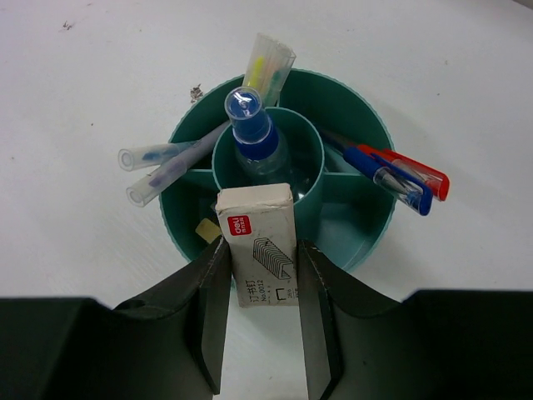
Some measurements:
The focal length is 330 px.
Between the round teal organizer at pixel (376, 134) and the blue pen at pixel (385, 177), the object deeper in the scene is the round teal organizer.
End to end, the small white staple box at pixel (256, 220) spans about 2 inches.
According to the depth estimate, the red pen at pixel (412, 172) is 7 inches from the camera.
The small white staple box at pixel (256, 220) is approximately 1 inch in width.
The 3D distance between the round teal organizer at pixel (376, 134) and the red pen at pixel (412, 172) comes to 2 inches.
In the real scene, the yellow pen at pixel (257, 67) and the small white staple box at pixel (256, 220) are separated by 4 inches, point to point.
